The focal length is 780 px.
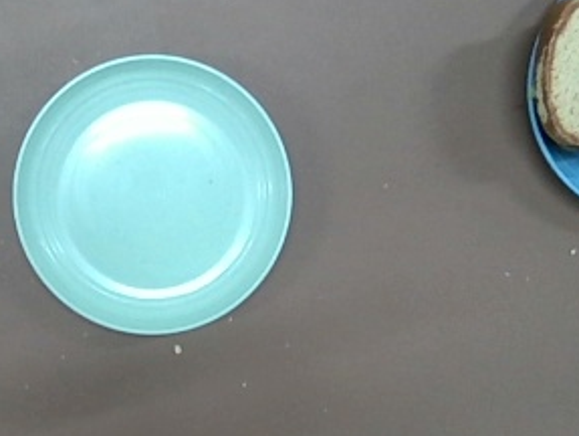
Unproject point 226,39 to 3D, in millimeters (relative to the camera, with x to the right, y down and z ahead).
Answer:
(-47, -130, 576)

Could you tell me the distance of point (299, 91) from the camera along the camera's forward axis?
0.589 metres

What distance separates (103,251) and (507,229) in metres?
0.306

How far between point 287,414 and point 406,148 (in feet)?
0.722

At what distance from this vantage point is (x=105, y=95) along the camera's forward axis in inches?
21.50

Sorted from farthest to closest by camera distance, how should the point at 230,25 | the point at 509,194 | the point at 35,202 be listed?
the point at 509,194
the point at 230,25
the point at 35,202

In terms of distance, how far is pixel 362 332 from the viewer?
0.608 meters

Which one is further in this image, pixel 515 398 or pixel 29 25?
pixel 515 398

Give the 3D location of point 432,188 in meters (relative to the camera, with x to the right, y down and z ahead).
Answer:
(0.105, -0.022, 0.613)

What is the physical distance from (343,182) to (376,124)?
49 mm

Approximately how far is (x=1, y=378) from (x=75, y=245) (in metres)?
0.117

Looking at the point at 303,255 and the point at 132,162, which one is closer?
the point at 132,162

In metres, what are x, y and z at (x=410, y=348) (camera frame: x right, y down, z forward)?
(0.090, 0.100, 0.617)

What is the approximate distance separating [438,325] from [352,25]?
0.236m

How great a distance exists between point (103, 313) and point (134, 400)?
0.075 metres

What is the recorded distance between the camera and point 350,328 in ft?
1.989

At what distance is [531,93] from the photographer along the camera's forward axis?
588 mm

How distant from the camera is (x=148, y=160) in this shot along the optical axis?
562mm

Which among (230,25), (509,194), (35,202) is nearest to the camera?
(35,202)

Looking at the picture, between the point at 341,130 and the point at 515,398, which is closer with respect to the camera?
the point at 341,130

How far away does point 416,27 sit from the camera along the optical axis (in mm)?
603

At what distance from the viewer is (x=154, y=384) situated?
58.0 centimetres

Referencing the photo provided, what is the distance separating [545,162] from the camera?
630 mm
